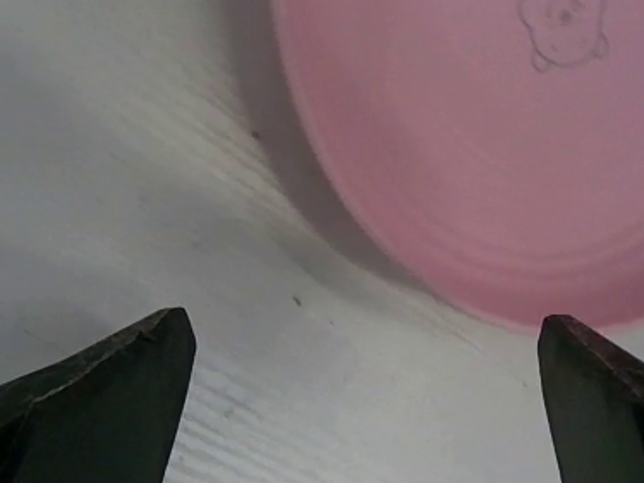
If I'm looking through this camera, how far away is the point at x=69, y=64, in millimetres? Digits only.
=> 166
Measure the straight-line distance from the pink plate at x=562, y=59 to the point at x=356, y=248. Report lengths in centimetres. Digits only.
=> 9
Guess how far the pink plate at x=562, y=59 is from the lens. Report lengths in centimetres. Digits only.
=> 21
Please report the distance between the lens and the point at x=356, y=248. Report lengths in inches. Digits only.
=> 8
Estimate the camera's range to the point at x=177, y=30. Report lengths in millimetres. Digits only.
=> 172
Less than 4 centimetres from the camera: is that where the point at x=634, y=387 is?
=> No
